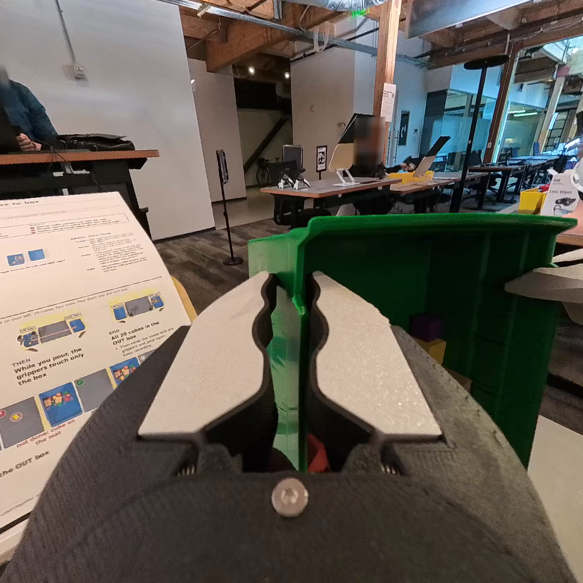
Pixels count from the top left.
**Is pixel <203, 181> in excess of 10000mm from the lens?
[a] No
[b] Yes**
a

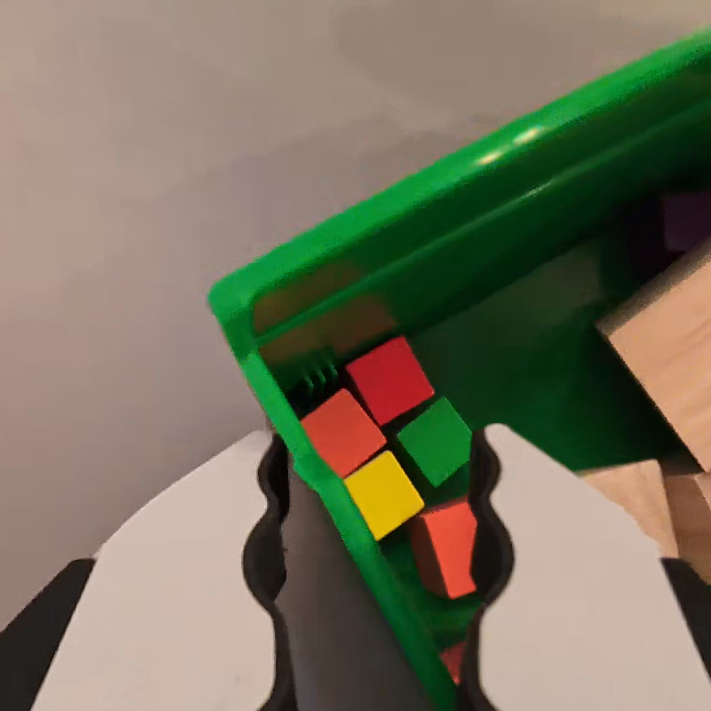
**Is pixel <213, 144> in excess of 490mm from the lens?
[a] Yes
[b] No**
b

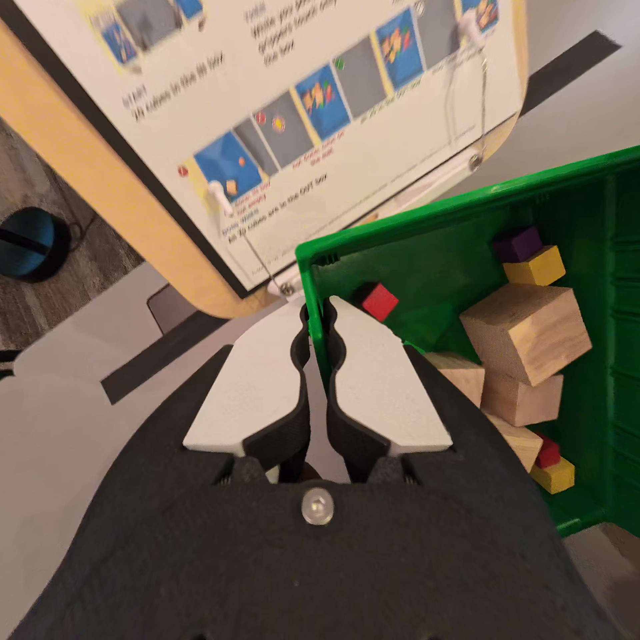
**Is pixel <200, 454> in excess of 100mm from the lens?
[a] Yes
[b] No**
b

